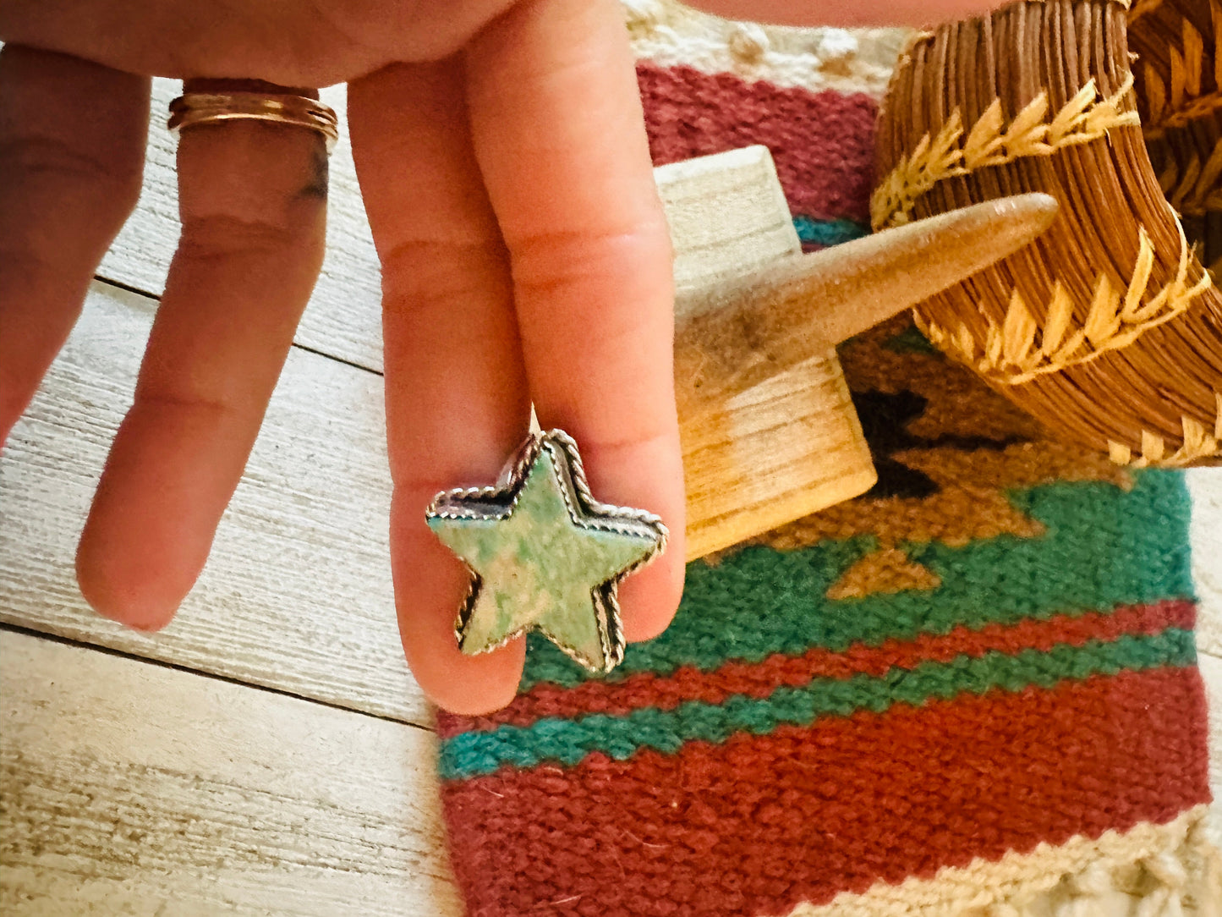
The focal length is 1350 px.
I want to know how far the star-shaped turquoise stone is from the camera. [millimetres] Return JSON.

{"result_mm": 153}

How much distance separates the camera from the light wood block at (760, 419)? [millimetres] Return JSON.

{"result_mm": 199}

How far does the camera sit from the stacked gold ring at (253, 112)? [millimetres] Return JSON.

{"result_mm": 167}

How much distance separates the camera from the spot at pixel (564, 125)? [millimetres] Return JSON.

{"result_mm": 157}

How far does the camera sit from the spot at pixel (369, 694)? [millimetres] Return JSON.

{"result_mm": 200}

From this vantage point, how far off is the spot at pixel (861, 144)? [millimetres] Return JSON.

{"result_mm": 228}

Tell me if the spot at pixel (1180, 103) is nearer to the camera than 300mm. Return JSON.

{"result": true}

